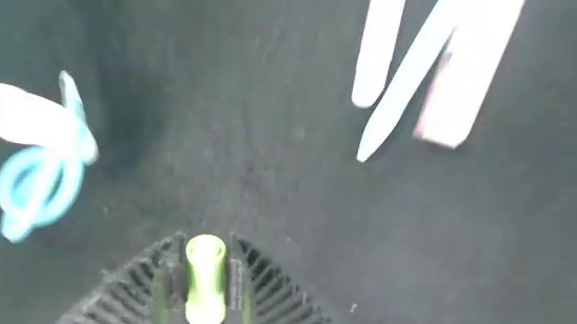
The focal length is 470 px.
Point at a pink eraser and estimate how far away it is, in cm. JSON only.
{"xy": [466, 67], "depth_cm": 20.2}
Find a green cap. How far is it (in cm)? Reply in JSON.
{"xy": [203, 278], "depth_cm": 12.4}
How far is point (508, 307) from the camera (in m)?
0.23
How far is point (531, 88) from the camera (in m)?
0.21
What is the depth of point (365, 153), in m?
0.21
